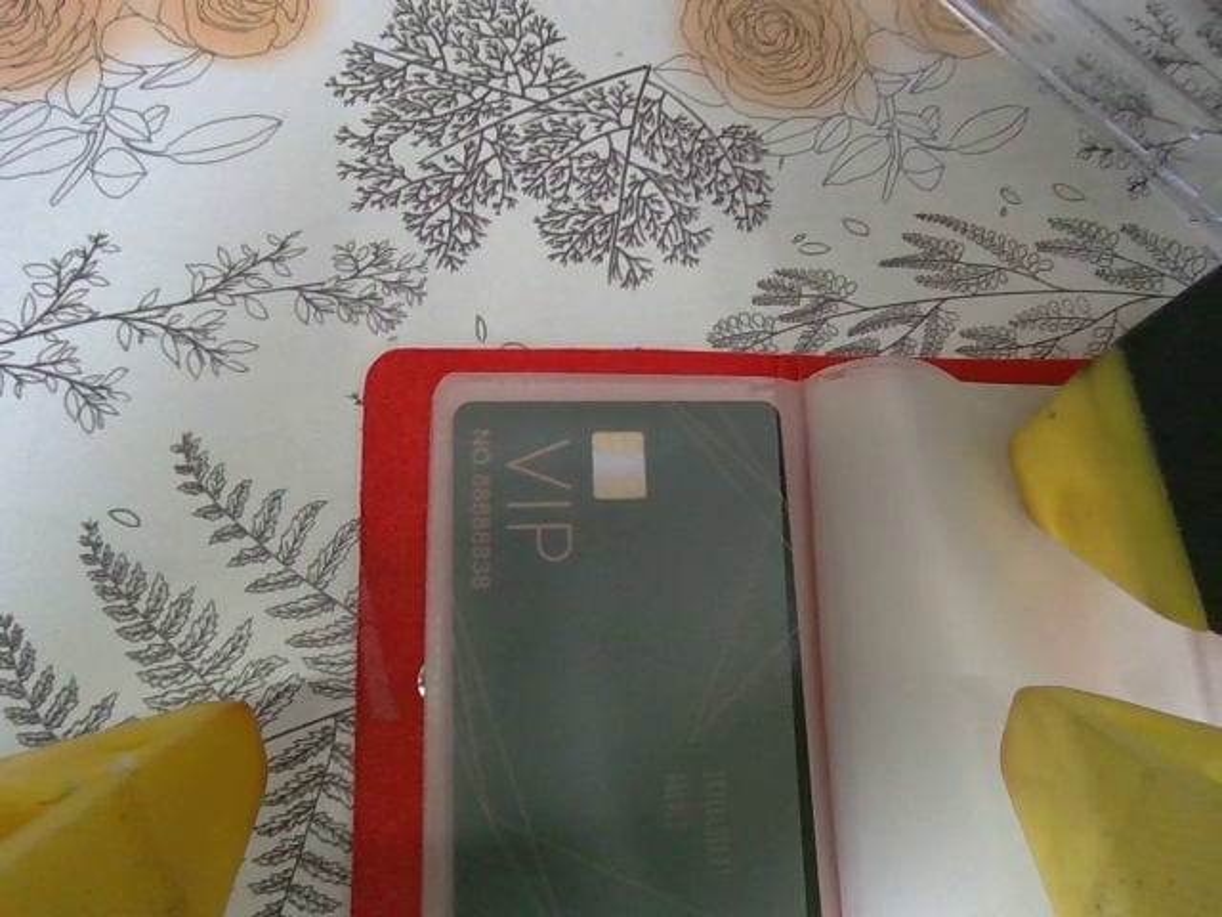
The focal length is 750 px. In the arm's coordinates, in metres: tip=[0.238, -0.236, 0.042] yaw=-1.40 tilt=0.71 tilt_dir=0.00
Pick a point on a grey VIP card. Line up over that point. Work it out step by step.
Grey VIP card: pixel (634, 774)
Where the gripper would land: (613, 718)
Offset right in the image ≈ 0.003 m
Offset up in the image ≈ -0.008 m
Image right, in the arm's axes = (cos(yaw), sin(yaw)) = (cos(-1.40), sin(-1.40)) = (0.170, -0.985)
Image up, in the arm's axes = (-sin(yaw), cos(yaw)) = (0.985, 0.170)
Move = offset right × image right + offset up × image up = 0.003 × (0.170, -0.985) + (-0.008) × (0.985, 0.170) = (-0.007, -0.004) m
Goal = tip + move = (0.238, -0.236) + (-0.007, -0.004) = (0.231, -0.240) m
Distance to move = √((-0.007)² + (-0.004)²) = 0.008 m
Lined up before the move (within 0.02 m)? 0.008 < 0.02, so yes
